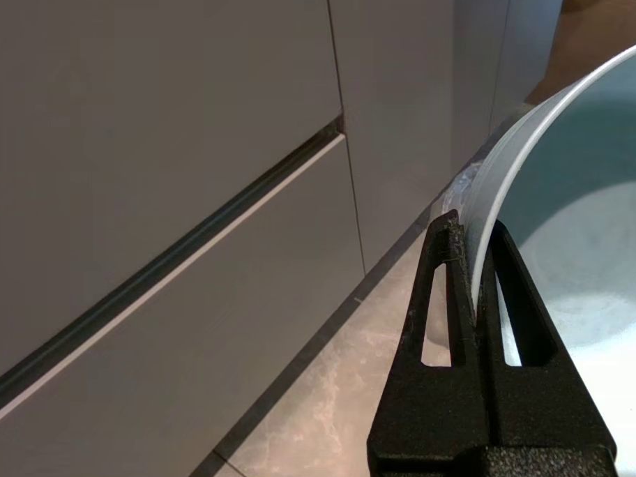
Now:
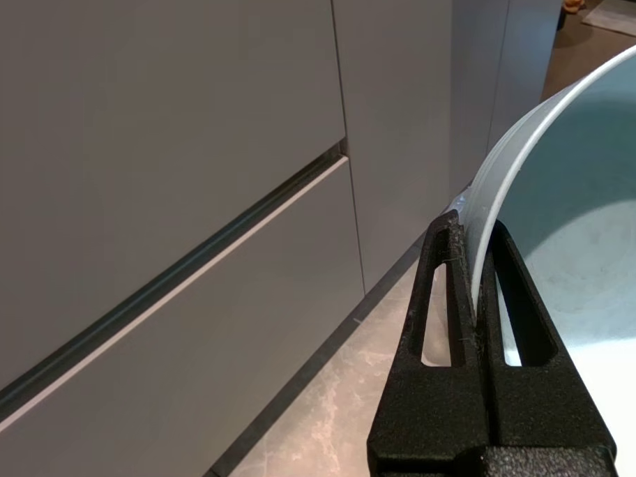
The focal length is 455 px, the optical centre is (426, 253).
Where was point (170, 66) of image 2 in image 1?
[148, 41]
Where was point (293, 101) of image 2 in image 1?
[285, 77]
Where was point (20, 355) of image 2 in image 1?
[3, 352]
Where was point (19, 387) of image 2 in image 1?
[5, 383]
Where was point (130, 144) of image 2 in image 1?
[107, 127]
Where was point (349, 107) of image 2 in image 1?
[345, 81]
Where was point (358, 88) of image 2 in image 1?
[355, 61]
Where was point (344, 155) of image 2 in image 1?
[341, 132]
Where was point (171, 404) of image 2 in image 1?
[167, 393]
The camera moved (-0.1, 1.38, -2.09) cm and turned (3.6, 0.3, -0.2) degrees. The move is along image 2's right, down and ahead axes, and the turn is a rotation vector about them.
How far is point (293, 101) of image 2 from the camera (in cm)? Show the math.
Same point in image 1: (285, 77)
Lens distortion: small
With the camera's turn undone = (285, 77) rotated by (-3.6, -0.3, 0.2) degrees = (286, 108)
Disparity in x = 286 - 293 = -7 px, too small to triangulate
Depth by eye ≈ 48.3 cm
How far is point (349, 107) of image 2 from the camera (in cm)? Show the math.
Same point in image 1: (345, 81)
Lens distortion: small
With the camera's turn undone = (345, 81) rotated by (-3.6, -0.3, 0.2) degrees = (345, 113)
Disparity in y = 113 - 107 = 6 px, too small to triangulate
Depth by eye ≈ 56.8 cm
